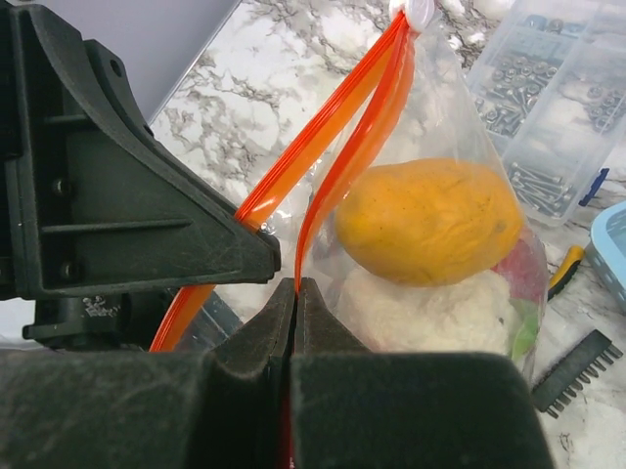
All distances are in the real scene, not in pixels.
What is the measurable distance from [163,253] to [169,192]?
0.073 ft

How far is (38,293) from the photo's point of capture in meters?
0.129

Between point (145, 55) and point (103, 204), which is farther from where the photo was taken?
point (145, 55)

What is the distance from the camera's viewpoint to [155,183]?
13.9 cm

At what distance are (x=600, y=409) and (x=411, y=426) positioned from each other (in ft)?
1.159

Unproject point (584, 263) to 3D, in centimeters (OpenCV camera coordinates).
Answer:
(22.3, 2.2, 31.5)

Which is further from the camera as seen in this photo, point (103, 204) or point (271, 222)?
point (271, 222)

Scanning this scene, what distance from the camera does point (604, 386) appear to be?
292mm

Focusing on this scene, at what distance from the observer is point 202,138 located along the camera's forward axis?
52.8 centimetres

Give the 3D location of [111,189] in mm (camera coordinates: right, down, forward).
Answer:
(-74, -17, 139)

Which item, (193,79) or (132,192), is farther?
(193,79)

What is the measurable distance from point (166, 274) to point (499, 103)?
360 mm

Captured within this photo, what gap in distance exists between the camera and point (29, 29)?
0.420 feet

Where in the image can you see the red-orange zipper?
[355, 149]

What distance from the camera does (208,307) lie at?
1.496ft

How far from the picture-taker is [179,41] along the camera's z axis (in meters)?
0.593

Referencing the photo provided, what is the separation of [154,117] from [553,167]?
1.756ft

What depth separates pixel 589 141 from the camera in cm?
33.4
